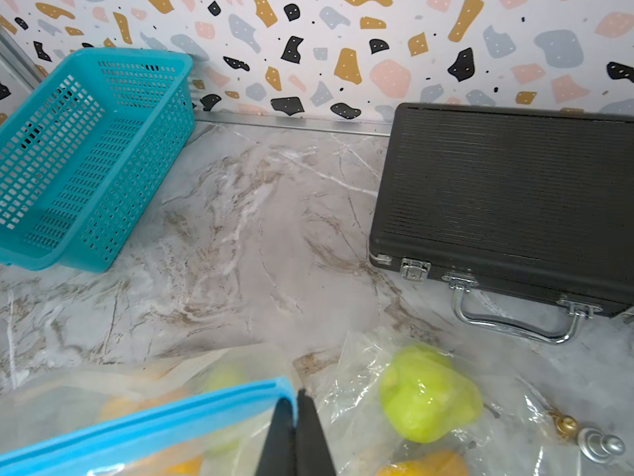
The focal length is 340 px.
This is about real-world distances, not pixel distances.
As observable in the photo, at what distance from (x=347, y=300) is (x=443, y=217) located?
0.445ft

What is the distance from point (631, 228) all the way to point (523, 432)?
0.655ft

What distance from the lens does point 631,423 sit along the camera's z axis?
31.8 centimetres

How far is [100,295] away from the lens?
442 millimetres

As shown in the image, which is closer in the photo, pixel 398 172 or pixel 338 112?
pixel 398 172

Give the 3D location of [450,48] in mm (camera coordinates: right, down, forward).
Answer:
(166, -223, 425)

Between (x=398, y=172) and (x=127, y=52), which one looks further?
(x=127, y=52)

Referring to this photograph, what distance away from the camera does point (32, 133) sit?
504 millimetres

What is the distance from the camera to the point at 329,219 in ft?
1.48

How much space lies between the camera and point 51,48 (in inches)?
22.49

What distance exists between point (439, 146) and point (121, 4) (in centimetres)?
49.1

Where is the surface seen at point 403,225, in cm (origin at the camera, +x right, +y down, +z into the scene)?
(8.9, -1.3, 36.1)

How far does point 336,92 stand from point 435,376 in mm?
395

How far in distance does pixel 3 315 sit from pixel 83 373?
0.17 m

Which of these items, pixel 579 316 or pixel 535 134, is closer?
pixel 579 316

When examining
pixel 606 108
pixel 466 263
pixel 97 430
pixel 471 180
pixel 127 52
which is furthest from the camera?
pixel 127 52

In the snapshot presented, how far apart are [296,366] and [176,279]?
194 millimetres

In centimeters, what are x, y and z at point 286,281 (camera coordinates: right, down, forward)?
(-3.9, 4.8, 41.8)

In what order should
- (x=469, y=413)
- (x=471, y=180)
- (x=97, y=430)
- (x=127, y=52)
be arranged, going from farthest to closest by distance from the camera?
1. (x=127, y=52)
2. (x=471, y=180)
3. (x=469, y=413)
4. (x=97, y=430)

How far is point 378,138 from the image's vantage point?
50.5cm

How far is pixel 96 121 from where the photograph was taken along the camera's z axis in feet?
1.94

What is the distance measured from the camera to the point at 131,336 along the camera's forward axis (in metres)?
0.41

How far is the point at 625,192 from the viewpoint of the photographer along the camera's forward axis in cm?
34.6
